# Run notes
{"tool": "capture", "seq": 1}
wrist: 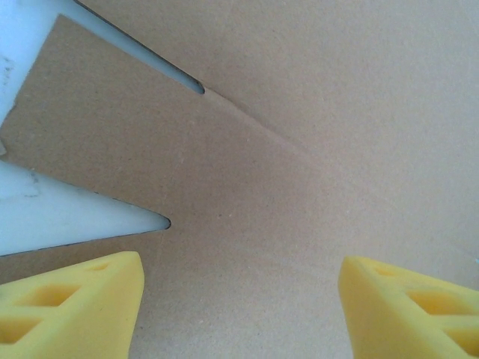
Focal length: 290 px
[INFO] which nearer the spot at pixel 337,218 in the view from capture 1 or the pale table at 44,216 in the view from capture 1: the pale table at 44,216 in the view from capture 1
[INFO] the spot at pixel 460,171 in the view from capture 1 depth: 0.241 m
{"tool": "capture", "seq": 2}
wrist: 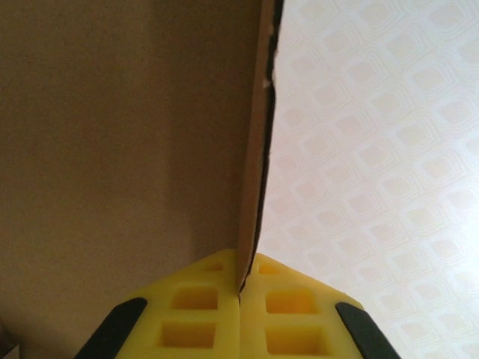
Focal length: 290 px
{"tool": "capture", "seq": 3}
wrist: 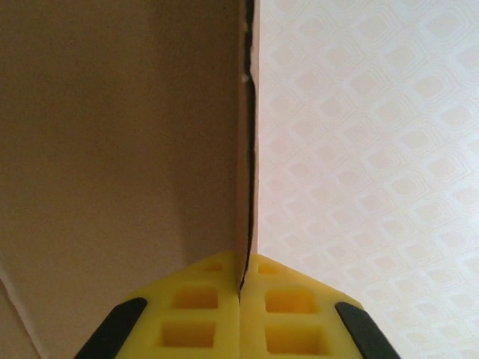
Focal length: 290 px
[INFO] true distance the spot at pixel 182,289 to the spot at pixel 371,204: 0.397 m
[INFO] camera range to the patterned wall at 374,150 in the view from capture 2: 0.360 m
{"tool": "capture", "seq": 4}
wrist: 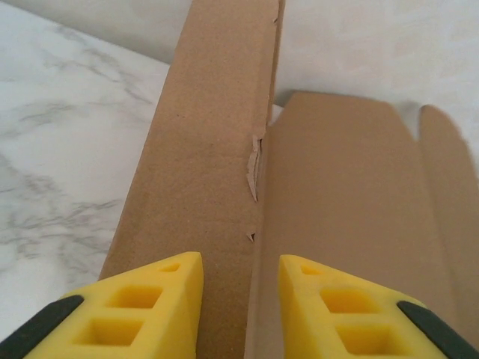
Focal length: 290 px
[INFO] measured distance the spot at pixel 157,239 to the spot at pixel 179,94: 0.079 m
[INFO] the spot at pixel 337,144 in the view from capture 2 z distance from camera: 0.374 m
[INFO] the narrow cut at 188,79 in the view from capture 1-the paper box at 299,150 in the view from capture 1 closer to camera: the narrow cut
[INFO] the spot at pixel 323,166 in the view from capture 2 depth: 0.387 m
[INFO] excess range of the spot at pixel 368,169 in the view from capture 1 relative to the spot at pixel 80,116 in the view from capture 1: 0.073 m
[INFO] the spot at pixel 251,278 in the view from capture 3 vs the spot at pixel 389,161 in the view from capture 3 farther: the spot at pixel 389,161 in the view from capture 3
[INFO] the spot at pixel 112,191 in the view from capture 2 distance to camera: 0.121 m
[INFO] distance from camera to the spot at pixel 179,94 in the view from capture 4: 0.156 m
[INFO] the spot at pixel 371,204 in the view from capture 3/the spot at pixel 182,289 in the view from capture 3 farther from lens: the spot at pixel 371,204 in the view from capture 3
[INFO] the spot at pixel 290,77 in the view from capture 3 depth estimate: 0.396 m
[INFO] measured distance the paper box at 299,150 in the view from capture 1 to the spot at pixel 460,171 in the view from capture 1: 0.191 m
